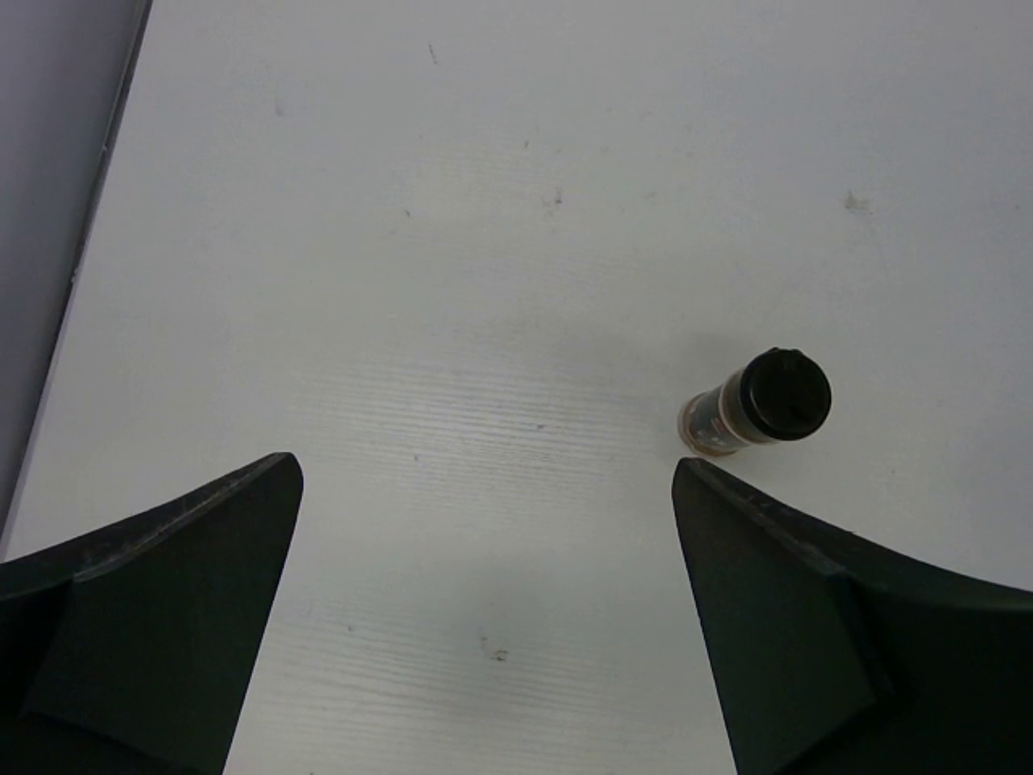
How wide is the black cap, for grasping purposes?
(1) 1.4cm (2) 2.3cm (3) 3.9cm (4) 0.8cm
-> 3
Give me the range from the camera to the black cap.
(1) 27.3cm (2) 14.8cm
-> 1
